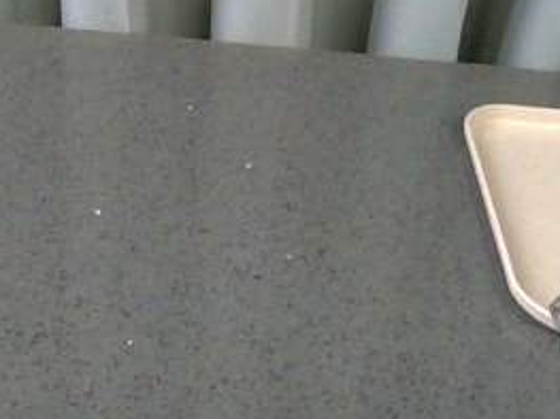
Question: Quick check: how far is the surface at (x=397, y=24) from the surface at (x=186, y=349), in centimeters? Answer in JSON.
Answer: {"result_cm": 37.6}

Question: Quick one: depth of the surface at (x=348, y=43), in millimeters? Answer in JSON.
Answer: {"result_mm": 735}

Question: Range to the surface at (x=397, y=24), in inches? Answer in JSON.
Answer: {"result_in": 27.2}

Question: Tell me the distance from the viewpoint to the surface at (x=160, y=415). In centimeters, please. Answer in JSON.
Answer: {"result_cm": 38.3}

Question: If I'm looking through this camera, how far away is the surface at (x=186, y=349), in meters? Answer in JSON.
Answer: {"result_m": 0.416}

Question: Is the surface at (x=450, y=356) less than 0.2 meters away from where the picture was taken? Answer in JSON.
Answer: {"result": false}

